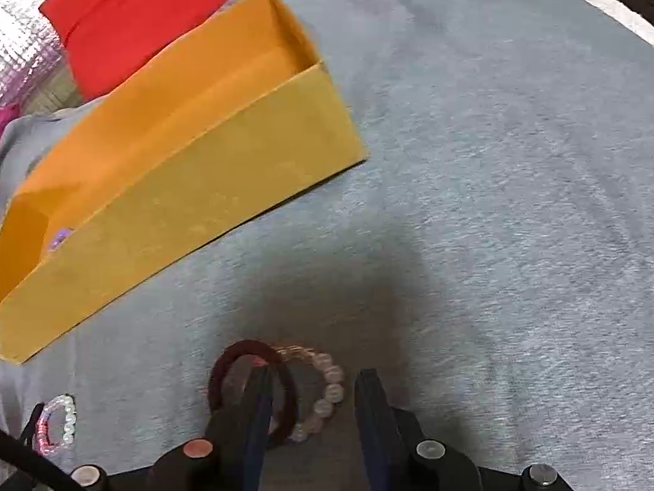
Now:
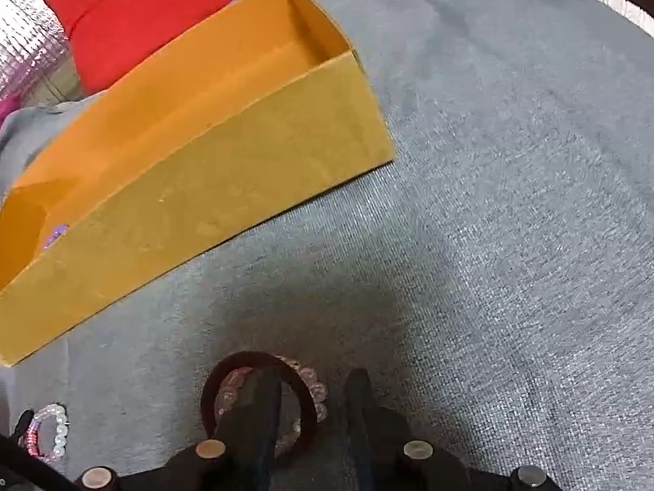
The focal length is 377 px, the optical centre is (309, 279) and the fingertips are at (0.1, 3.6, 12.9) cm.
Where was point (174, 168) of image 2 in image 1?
[167, 173]
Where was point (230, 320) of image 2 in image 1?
[222, 311]
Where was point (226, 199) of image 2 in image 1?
[215, 200]
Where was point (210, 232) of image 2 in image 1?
[201, 230]
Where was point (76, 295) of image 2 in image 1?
[80, 294]
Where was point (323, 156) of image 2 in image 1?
[301, 158]
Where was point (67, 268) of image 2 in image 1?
[70, 270]
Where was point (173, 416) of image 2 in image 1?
[174, 403]
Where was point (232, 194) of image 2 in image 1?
[220, 195]
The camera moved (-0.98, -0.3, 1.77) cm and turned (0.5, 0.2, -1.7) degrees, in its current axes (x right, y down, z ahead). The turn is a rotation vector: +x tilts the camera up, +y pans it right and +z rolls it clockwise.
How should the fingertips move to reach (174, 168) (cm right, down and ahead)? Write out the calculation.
Match in image 1: (167, 173)
Lens distortion: too large to triangulate
Depth ≈ 14.7 cm
Right of the camera ≈ -5.7 cm
Down from the camera ≈ -4.7 cm
From the fingertips = (right, down, depth) - fingertips = (-5.7, -4.7, 14.7) - (0.1, 3.6, 12.9) = (-5.8, -8.3, 1.8) cm
Would the fingertips close on that exact spot? no
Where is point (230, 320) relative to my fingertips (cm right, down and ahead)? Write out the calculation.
Match in image 1: (222, 311)
Lens distortion: too large to triangulate
Depth ≈ 17.3 cm
Right of the camera = (x - centre x) × depth / focal length = (230 - 309) × 17.3 / 377 = -3.6 cm
Down from the camera = (y - centre y) × depth / focal length = (320 - 279) × 17.3 / 377 = 1.9 cm
From the fingertips = (right, down, depth) - fingertips = (-3.6, 1.9, 17.3) - (0.1, 3.6, 12.9) = (-3.7, -1.7, 4.4) cm
Would the fingertips close on that exact spot? no
